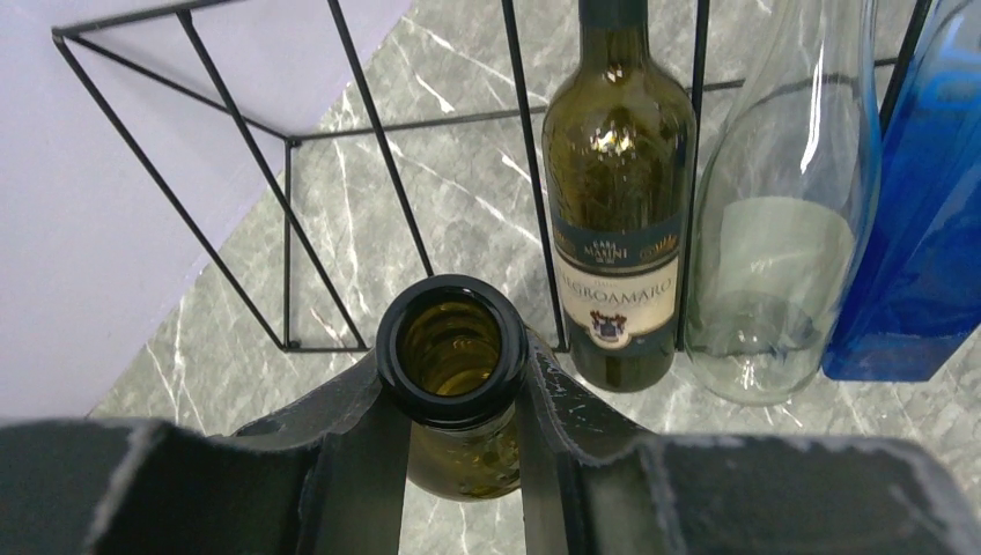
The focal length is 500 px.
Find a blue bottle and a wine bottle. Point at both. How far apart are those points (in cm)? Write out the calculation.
Blue bottle: at (911, 309), depth: about 26.6 cm
Wine bottle: at (618, 133), depth: about 22.3 cm
Gap across the image: about 18.8 cm
Depth gap = 26.6 - 22.3 = 4.3 cm
Total distance = sqrt(gap across the image^2 + depth gap^2) = sqrt(18.8^2 + 4.3^2) = 19.3 cm
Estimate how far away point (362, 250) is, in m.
0.453
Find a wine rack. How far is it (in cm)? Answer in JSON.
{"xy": [69, 35], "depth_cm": 27.3}
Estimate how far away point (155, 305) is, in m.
0.496
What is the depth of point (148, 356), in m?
0.515
